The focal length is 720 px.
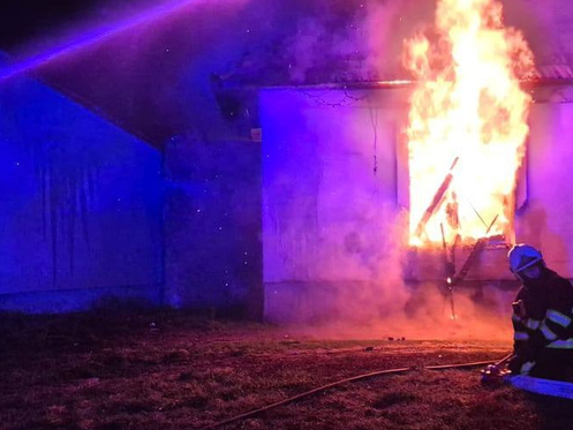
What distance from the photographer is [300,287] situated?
10.6 meters

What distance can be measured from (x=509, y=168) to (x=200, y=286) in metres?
5.73

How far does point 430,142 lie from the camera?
10676 mm

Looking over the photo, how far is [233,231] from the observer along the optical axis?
13.0 metres

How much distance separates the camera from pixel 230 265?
13039 millimetres

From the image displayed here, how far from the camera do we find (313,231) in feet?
34.5

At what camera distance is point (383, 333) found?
33.0 feet

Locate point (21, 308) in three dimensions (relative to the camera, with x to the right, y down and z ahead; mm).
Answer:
(-4504, 1575, 12113)

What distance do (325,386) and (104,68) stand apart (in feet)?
66.0

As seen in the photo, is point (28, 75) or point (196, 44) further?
point (196, 44)

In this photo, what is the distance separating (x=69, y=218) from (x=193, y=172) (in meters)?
2.34

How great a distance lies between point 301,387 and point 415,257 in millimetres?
4200

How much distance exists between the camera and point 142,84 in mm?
23627

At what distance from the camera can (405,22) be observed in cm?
1090

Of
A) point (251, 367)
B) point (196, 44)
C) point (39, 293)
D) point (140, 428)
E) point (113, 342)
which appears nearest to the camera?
point (140, 428)

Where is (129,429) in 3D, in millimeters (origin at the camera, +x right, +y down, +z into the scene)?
(-1274, 1733, 5844)

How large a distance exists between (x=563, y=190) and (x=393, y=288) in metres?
2.87

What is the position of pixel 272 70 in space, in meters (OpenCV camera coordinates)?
(-0.20, -2.09, 10.28)

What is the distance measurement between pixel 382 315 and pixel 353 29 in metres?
4.31

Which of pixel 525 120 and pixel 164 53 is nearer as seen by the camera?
pixel 525 120

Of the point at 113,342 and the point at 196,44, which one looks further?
the point at 196,44

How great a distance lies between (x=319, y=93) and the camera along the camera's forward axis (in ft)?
34.4

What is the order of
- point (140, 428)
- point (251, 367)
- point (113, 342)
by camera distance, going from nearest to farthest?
point (140, 428) → point (251, 367) → point (113, 342)
